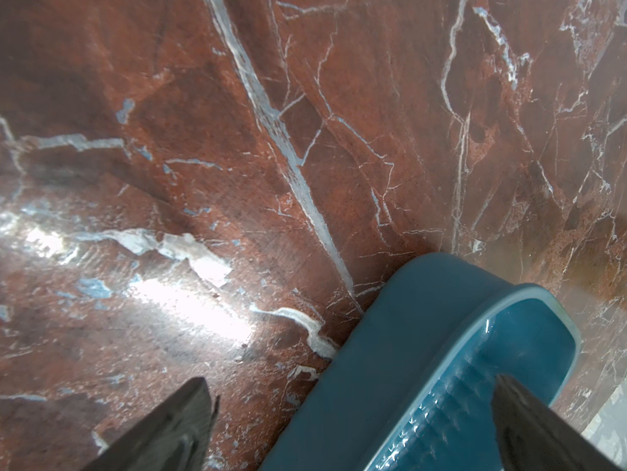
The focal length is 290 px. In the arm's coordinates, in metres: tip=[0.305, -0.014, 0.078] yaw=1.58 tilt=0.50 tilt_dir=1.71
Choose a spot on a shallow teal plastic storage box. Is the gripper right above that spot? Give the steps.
Shallow teal plastic storage box: pixel (392, 420)
Going straight down, the gripper lands at: (288, 284)
Gap right in the picture ≈ 0.026 m
Gap up in the picture ≈ -0.040 m
Picture right, in the arm's axes = (cos(yaw), sin(yaw)) = (cos(1.58), sin(1.58)) = (-0.009, 1.000)
Picture up, in the arm's axes = (-sin(yaw), cos(yaw)) = (-1.000, -0.009)
Move = gap right × picture right + gap up × picture up = 0.026 × (-0.009, 1.000) + (-0.040) × (-1.000, -0.009) = (0.040, 0.026) m
Goal = tip + move = (0.305, -0.014) + (0.040, 0.026) = (0.345, 0.012) m
Distance to move = √(0.040² + 0.026²) = 0.048 m
Lined up (within 0.02 m)? 0.048 ≥ 0.02, so no
